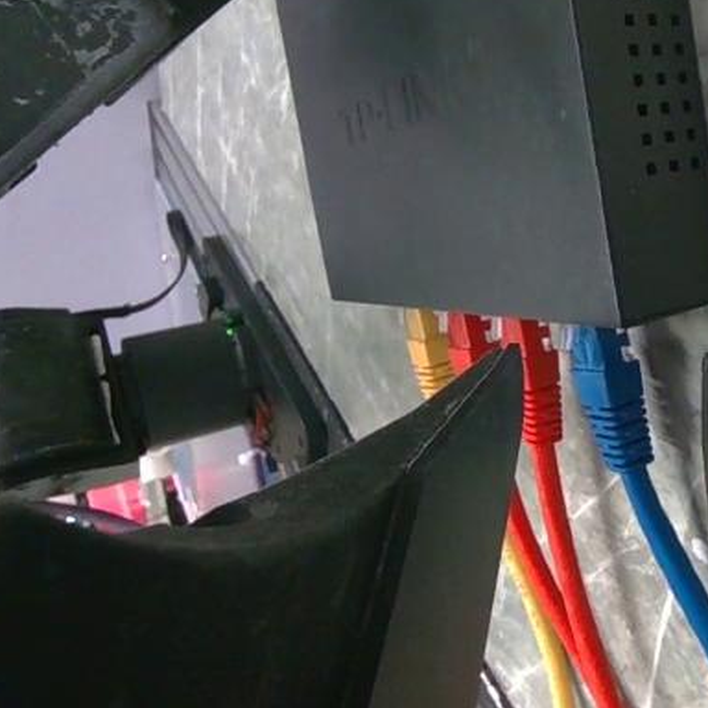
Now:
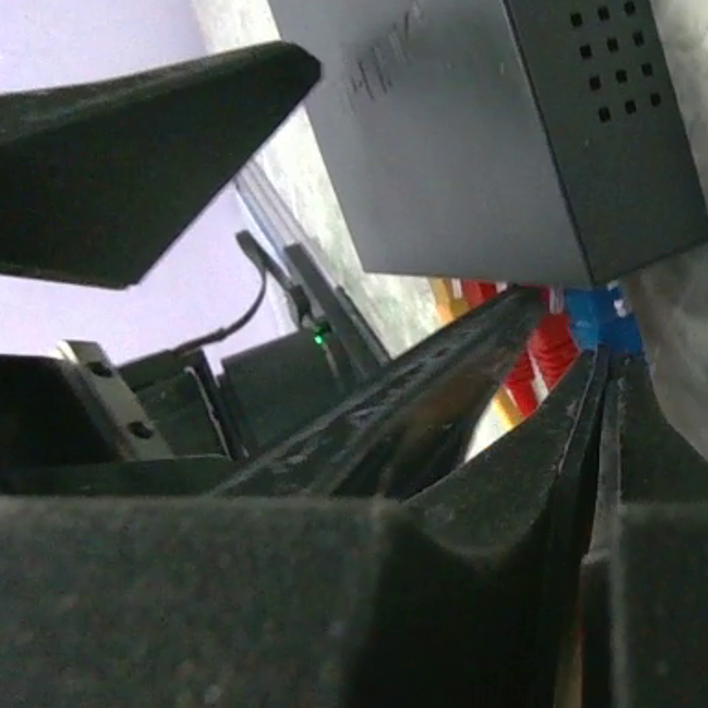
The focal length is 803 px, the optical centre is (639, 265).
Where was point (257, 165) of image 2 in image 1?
[188, 154]
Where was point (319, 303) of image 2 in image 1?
[235, 296]
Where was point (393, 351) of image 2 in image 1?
[310, 349]
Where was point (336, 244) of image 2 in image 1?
[265, 239]
